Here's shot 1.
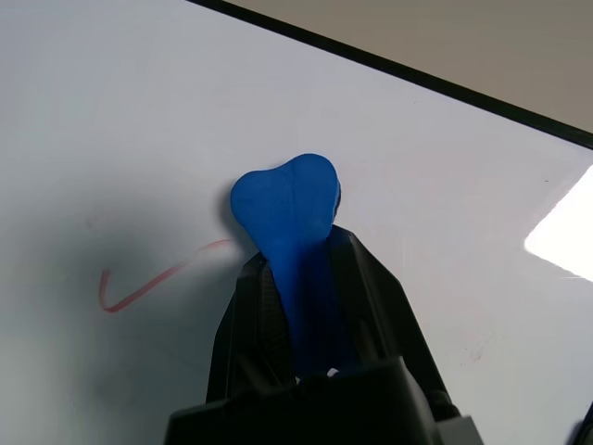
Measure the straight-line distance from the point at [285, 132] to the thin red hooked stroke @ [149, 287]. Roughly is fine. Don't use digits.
three inches
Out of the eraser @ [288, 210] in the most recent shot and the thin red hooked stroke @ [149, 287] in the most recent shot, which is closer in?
the eraser
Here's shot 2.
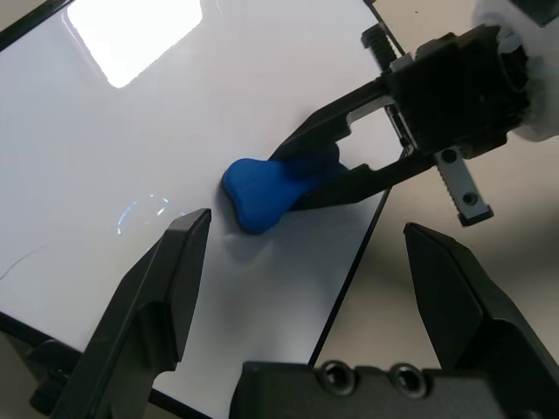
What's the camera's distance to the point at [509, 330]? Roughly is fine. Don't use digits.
three inches
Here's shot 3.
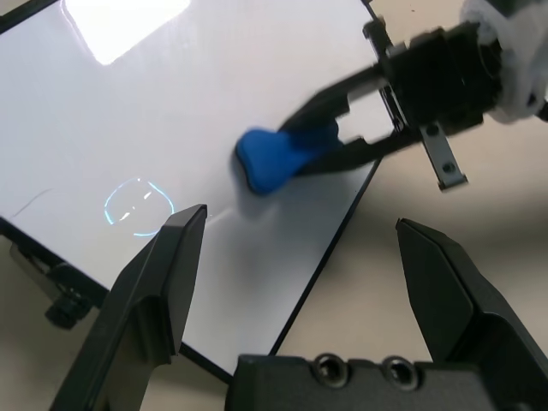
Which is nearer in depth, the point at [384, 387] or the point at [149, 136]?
the point at [384, 387]
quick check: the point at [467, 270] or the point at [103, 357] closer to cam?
the point at [103, 357]
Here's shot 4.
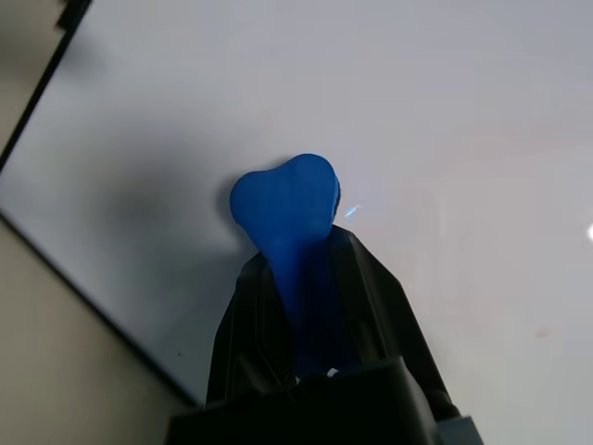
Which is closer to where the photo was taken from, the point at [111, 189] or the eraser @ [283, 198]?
the eraser @ [283, 198]
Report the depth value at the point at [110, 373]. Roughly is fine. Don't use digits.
six inches
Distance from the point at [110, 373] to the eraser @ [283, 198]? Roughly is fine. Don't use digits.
four inches
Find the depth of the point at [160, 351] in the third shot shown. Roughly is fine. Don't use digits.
three inches
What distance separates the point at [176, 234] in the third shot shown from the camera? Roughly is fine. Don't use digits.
four inches
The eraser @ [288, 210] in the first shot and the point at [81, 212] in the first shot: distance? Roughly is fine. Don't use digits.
four inches
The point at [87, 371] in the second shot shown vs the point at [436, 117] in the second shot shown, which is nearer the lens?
the point at [87, 371] in the second shot shown
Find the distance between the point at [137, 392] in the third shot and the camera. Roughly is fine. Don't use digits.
three inches
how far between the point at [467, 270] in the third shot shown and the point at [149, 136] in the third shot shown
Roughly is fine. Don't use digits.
seven inches
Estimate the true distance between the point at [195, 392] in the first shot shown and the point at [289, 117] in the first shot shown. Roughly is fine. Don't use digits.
five inches
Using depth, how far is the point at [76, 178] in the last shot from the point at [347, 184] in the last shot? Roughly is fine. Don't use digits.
five inches
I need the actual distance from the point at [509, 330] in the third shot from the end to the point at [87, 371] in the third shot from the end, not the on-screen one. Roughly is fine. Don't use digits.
three inches
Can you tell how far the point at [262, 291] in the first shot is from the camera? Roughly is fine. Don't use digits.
four inches
